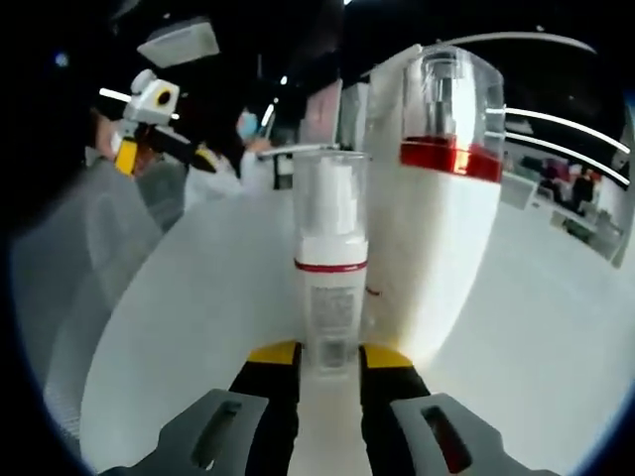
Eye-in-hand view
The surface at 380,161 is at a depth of 109 millimeters.
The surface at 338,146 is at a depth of 655 millimeters.
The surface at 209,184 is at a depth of 611 millimeters.
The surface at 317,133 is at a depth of 735 millimeters.
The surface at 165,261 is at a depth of 227 millimeters.
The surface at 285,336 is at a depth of 141 millimeters.
